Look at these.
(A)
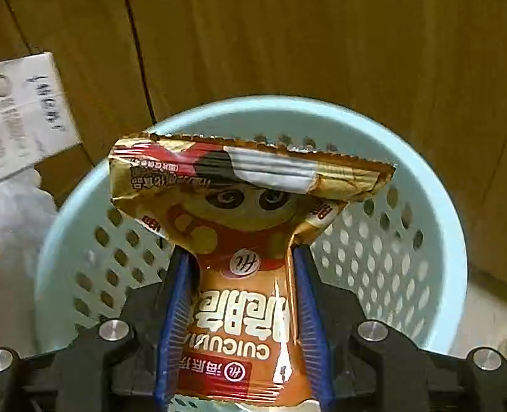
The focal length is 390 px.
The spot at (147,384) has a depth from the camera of 6.9 cm.
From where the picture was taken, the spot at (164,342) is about 7.9 cm away.
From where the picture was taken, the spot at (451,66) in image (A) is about 50.3 cm away.
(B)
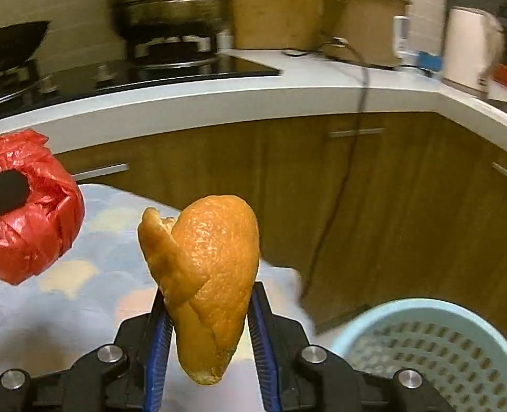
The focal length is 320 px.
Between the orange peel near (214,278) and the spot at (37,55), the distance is 97.9 cm.
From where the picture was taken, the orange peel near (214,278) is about 9.7 cm away.
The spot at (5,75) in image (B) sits 51.1 cm from the camera.
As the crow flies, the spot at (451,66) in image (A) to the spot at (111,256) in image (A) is 52.5 cm.
